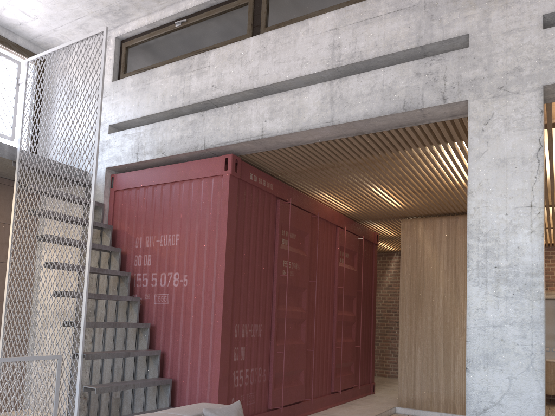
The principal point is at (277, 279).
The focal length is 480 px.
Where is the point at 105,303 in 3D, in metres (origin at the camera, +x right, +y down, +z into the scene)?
(-2.09, 0.29, 5.77)

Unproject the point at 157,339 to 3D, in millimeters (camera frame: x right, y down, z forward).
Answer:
(-1378, 693, 5454)

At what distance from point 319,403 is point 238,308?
8.29ft

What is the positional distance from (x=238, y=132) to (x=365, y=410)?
454 cm

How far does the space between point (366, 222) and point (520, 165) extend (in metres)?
5.19

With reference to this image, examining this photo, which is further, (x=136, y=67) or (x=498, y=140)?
(x=136, y=67)

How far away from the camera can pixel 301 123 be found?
4600mm

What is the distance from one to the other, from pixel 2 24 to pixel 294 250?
4.83 m

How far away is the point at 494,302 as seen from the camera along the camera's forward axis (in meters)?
3.58

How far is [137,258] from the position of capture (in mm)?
5740

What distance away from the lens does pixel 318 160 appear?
5422mm

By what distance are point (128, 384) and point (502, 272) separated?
348cm

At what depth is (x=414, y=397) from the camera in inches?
300

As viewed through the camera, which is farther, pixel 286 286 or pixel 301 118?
pixel 286 286

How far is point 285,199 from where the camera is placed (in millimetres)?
6178

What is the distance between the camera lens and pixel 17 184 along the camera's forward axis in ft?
17.2

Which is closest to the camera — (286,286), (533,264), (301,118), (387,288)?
(533,264)

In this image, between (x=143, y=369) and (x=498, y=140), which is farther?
(x=143, y=369)

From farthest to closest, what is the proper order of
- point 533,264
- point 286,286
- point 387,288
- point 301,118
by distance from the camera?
point 387,288, point 286,286, point 301,118, point 533,264

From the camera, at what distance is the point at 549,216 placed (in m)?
7.63

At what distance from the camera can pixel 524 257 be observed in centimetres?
351

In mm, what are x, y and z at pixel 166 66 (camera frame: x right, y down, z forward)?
(-1321, -2531, 5638)

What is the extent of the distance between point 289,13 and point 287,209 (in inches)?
87.9
